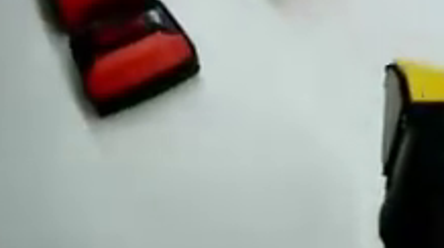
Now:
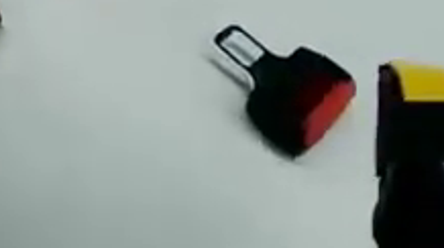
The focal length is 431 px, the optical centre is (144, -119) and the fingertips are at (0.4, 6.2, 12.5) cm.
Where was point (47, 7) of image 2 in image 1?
[269, 47]
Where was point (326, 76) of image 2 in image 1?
out of view
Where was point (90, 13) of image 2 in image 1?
[331, 65]
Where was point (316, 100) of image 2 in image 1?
out of view
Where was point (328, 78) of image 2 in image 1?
out of view
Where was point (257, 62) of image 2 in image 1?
out of view
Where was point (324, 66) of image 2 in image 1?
out of view
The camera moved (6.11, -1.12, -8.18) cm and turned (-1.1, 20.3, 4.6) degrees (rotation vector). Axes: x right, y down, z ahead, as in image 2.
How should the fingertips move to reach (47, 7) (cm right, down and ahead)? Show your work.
Same point in image 1: (269, 47)
Lens distortion: too large to triangulate
Depth ~ 27.6 cm
Right of the camera ~ -6.5 cm
Down from the camera ~ 8.5 cm
Offset = (right, down, depth) - fingertips = (-6.5, 8.5, 27.6) - (0.4, 6.2, 12.5) = (-6.9, 2.3, 15.1) cm
Is that point where the fingertips would close? no
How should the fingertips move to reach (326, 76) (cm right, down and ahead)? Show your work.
Same point in image 1: out of view, so can't triangulate
Depth ~ 19.6 cm
Right of the camera ~ 9.6 cm
Down from the camera ~ 10.3 cm
Offset = (right, down, depth) - fingertips = (9.6, 10.3, 19.6) - (0.4, 6.2, 12.5) = (9.2, 4.1, 7.1) cm
Is that point where the fingertips would close? no
